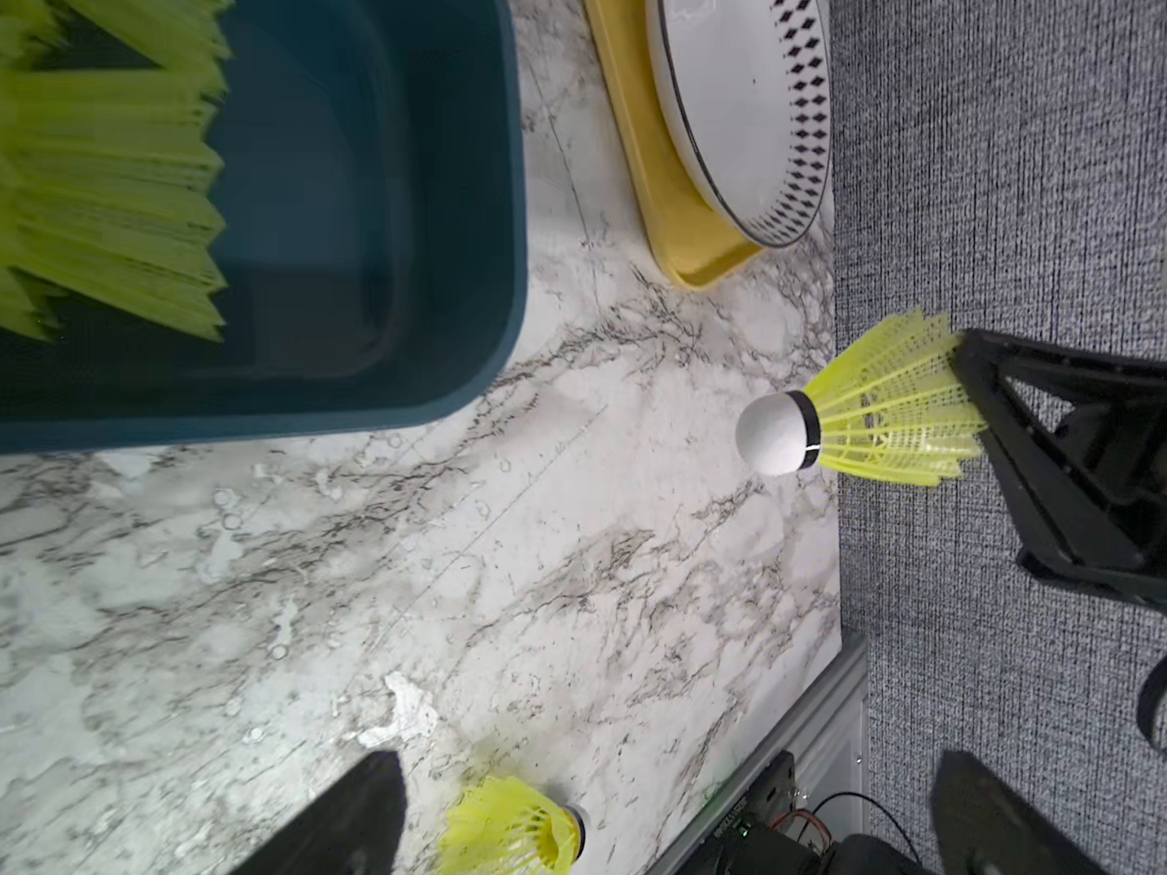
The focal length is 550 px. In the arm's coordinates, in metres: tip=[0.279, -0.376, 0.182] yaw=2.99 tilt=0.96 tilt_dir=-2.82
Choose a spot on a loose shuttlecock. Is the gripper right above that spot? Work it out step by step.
Loose shuttlecock: pixel (508, 856)
Spot straight below the gripper: (297, 593)
Error right in the image ≈ 0.079 m
Error up in the image ≈ -0.141 m
Image right, in the arm's axes = (cos(yaw), sin(yaw)) = (cos(2.99), sin(2.99)) = (-0.989, 0.151)
Image up, in the arm's axes = (-sin(yaw), cos(yaw)) = (-0.151, -0.989)
Move = error right · image right + error up · image up = 0.079 · (-0.989, 0.151) + (-0.141) · (-0.151, -0.989) = (-0.057, 0.151) m
New position = tip + move = (0.279, -0.376) + (-0.057, 0.151) = (0.222, -0.225) m
Distance to move = √((-0.057)² + 0.151²) = 0.161 m
Lined up (within 0.02 m)? 0.161 ≥ 0.02, so no
